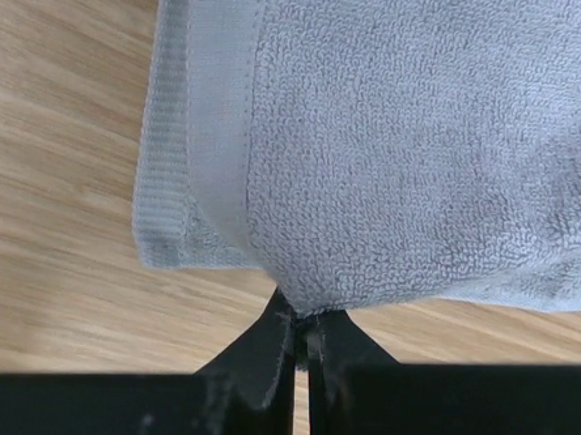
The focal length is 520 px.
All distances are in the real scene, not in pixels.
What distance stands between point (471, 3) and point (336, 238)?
0.073 m

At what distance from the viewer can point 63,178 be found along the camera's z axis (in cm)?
14.7

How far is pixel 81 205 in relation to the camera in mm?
151

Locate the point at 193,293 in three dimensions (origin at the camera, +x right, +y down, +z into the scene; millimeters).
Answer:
(-32, 25, 170)

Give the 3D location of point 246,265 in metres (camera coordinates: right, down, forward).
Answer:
(-0.014, 0.016, 0.167)

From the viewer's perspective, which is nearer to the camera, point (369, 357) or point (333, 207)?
point (369, 357)

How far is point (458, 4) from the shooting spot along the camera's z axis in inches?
5.38

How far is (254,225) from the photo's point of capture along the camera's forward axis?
0.130m

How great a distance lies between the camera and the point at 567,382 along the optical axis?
3.3cm

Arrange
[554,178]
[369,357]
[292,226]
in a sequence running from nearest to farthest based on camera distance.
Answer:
[369,357] < [292,226] < [554,178]

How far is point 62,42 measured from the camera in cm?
13.3

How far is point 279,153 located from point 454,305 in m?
0.104

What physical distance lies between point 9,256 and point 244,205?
0.245ft

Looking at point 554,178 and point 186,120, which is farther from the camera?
point 554,178

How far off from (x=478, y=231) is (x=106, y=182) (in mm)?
108

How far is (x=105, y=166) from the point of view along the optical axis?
148 mm

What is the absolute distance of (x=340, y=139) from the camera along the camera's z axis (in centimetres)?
13.7

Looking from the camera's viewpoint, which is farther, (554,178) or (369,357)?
(554,178)

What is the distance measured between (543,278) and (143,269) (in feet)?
0.480

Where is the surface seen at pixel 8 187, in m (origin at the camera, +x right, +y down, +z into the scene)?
(-0.078, -0.008, 0.145)

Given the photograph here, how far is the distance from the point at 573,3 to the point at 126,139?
130 mm

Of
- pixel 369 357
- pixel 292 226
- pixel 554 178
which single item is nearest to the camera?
pixel 369 357

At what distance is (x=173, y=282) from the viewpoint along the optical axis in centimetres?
16.7
